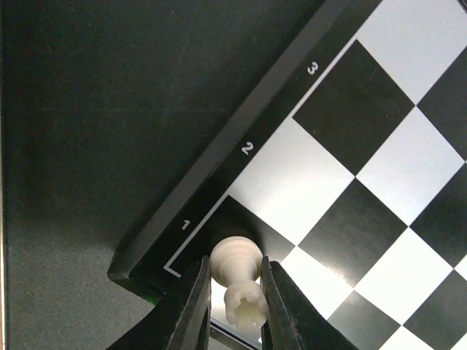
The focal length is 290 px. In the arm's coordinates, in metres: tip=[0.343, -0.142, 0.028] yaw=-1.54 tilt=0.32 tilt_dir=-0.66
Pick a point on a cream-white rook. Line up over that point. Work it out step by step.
Cream-white rook: pixel (240, 280)
Where the gripper would land: (236, 275)
Error right in the picture ≈ -0.002 m
Error up in the picture ≈ 0.006 m
Picture right, in the arm's axes = (cos(yaw), sin(yaw)) = (cos(-1.54), sin(-1.54)) = (0.031, -1.000)
Picture up, in the arm's axes = (-sin(yaw), cos(yaw)) = (1.000, 0.031)
Move = error right × picture right + error up × picture up = -0.002 × (0.031, -1.000) + 0.006 × (1.000, 0.031) = (0.006, 0.002) m
Target = tip + move = (0.343, -0.142) + (0.006, 0.002) = (0.349, -0.140) m
Length of the move = √(0.006² + 0.002²) = 0.006 m
Lined up before the move (within 0.02 m)? 0.006 < 0.02, so yes
